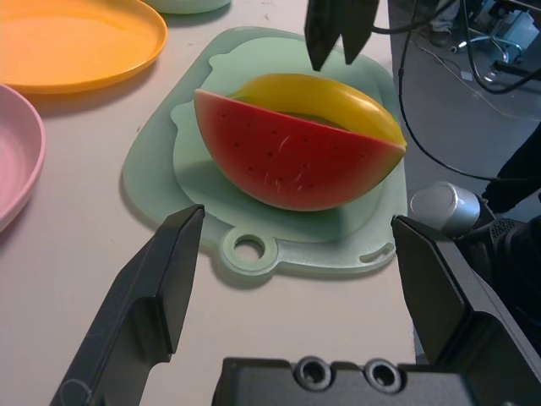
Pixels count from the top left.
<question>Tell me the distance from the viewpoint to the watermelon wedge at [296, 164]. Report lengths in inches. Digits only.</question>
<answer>7.7</answer>
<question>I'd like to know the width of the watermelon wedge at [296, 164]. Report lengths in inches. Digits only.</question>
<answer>2.2</answer>
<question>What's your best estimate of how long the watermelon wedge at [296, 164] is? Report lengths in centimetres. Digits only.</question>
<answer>10.6</answer>
